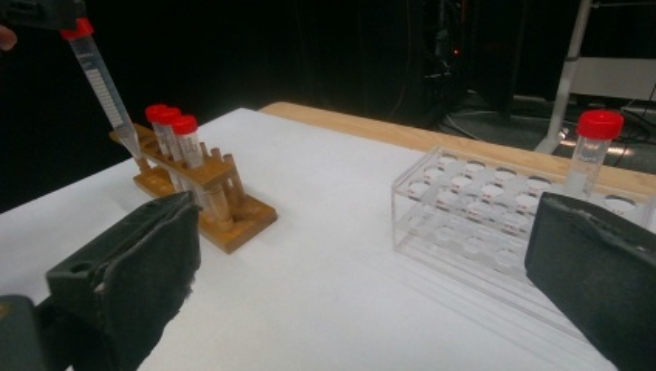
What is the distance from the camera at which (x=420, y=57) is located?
154.4 centimetres

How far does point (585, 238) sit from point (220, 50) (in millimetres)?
1378

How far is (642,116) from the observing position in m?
1.620

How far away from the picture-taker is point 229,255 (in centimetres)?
33.4

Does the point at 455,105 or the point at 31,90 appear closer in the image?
the point at 31,90

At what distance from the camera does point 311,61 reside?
1586 millimetres

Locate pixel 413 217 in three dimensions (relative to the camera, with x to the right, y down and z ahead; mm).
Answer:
(76, 29, 297)

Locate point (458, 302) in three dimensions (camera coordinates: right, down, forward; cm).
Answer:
(10.0, 8.9, 25.4)

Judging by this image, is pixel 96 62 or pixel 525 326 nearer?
pixel 525 326

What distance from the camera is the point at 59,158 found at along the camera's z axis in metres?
0.863

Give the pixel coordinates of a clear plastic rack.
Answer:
(478, 224)

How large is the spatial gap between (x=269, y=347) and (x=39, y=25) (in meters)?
0.286

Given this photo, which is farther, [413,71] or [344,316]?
[413,71]

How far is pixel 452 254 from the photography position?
0.961 feet

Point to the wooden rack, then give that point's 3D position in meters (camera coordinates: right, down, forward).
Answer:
(232, 215), at (-0.102, 0.033, 0.362)

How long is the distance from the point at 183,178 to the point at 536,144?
1705 millimetres

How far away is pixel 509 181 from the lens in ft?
0.842

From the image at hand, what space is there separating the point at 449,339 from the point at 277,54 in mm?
1558

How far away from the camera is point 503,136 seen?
169.2 centimetres
